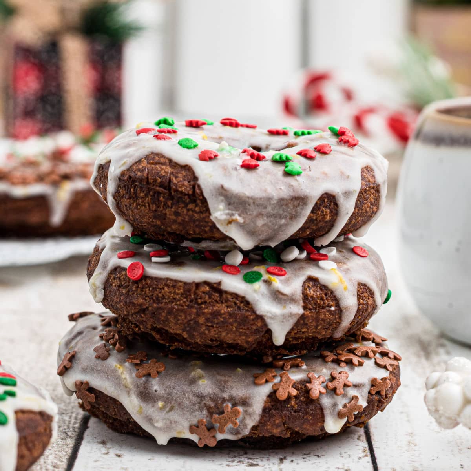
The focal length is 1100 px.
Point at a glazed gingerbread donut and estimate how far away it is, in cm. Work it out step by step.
Location: (224, 388)
Opposite edges: (62, 381), (391, 395)
Span in pixels = sqrt((391 - 62)^2 + (395 - 381)^2) = 329 px
Physical span: about 8.9 cm
Distance from the camera = focal length * physical span / span in pixels = 1100 * 8.9 / 329 = 29.8 cm
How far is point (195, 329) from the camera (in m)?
0.289
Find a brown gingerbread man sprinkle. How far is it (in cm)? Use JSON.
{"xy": [288, 363], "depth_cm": 30.0}
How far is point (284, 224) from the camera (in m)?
0.287
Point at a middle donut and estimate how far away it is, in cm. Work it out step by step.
Location: (238, 293)
Opposite edges: (89, 285), (386, 297)
Span in pixels = sqrt((386 - 89)^2 + (297 - 285)^2) = 297 px
Physical span: about 7.9 cm
Distance from the camera = focal length * physical span / span in pixels = 1100 * 7.9 / 297 = 29.3 cm
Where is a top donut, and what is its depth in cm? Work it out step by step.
Location: (240, 183)
Opposite edges: (91, 179), (386, 188)
Span in pixels = sqrt((386 - 91)^2 + (188 - 179)^2) = 295 px
Physical span: about 7.8 cm
Distance from the camera = focal length * physical span / span in pixels = 1100 * 7.8 / 295 = 29.1 cm
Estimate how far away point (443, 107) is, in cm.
38.5
